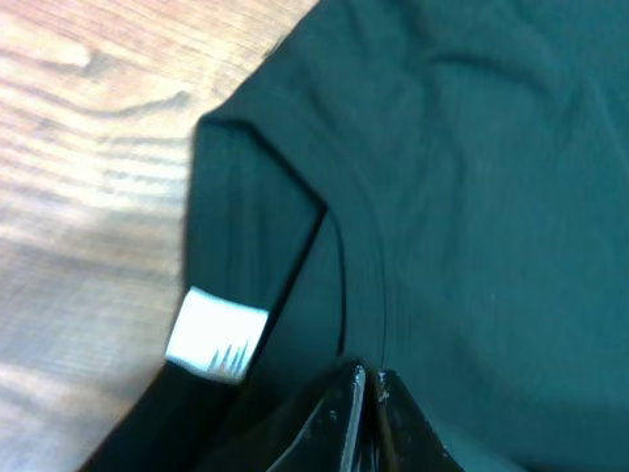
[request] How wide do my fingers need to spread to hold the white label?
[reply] Approx. 3.2 centimeters
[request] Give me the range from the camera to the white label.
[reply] Approx. 17.1 centimeters
